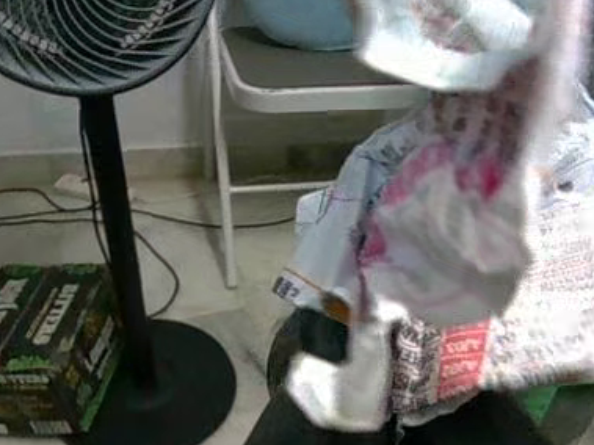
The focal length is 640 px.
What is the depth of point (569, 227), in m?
0.07
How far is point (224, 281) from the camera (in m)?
1.22
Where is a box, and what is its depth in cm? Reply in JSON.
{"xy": [25, 370], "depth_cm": 85.4}
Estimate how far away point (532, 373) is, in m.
0.06
